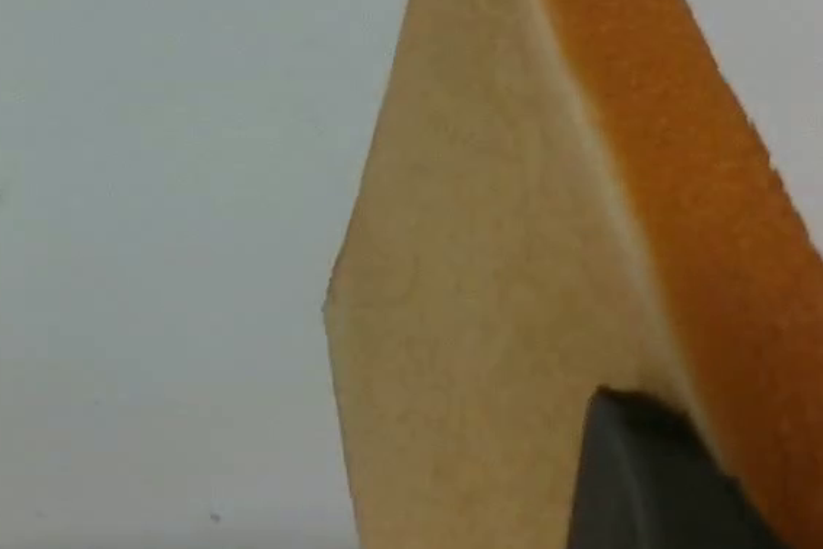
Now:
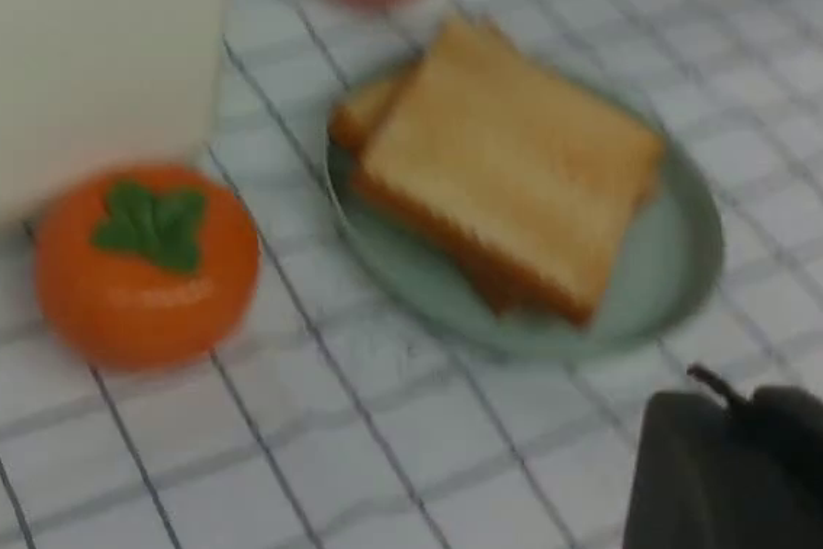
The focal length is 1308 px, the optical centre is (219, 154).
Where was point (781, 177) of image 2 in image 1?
out of view
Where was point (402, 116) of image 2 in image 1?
out of view
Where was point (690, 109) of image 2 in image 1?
out of view
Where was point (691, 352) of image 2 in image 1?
out of view
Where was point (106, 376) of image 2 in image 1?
out of view
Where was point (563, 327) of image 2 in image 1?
out of view
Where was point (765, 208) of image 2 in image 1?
out of view
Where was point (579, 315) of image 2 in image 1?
out of view
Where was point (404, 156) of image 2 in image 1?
out of view
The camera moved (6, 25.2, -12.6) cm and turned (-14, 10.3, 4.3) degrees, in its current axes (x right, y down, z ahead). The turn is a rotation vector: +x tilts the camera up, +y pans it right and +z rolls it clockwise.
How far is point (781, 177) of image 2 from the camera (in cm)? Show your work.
In image 1: out of view, so can't triangulate
Estimated depth: about 65.9 cm
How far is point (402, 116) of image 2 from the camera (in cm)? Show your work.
In image 1: out of view, so can't triangulate
Estimated depth: about 56.7 cm
